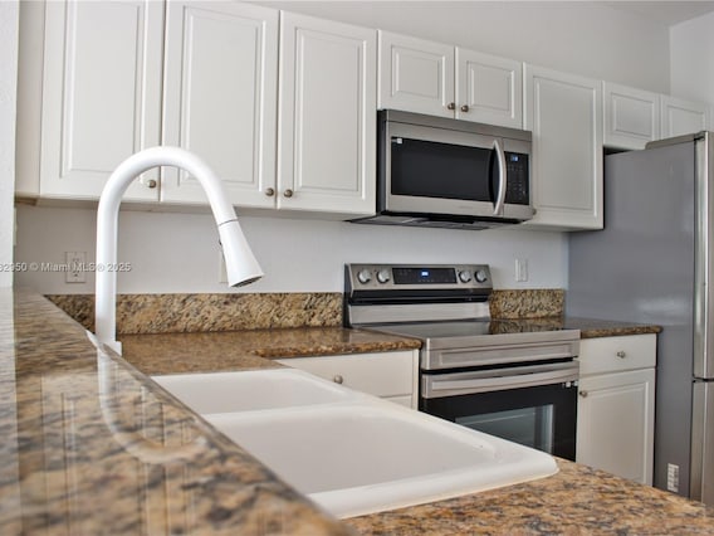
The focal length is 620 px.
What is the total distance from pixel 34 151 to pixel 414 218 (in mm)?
1444

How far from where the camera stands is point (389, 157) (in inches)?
98.7

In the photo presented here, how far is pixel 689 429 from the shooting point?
2806mm

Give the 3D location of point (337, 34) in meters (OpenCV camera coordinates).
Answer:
(-0.08, -0.92, 2.46)

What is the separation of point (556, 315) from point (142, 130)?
2.39m

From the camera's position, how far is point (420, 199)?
2.57 metres

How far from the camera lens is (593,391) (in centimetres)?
278

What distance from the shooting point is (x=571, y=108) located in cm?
309

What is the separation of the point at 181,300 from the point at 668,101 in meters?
2.80

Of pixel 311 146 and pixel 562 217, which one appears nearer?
pixel 311 146

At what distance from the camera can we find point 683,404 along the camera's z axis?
2832 millimetres

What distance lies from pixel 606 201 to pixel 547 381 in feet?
3.91

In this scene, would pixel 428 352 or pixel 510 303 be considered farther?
pixel 510 303

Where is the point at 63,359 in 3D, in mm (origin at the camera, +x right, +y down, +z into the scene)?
(-196, 61, 423)

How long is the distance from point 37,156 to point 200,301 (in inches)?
32.0

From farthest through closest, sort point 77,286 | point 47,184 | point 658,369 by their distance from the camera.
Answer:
point 658,369
point 77,286
point 47,184

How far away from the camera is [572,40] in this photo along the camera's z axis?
3.61 metres

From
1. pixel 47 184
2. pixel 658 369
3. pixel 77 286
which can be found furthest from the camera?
pixel 658 369

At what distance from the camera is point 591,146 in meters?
3.15

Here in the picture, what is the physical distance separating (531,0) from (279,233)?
6.58 ft

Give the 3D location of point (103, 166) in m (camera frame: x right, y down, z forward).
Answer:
(-0.82, -0.33, 2.06)

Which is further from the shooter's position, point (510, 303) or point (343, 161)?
point (510, 303)

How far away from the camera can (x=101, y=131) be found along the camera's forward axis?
2054mm
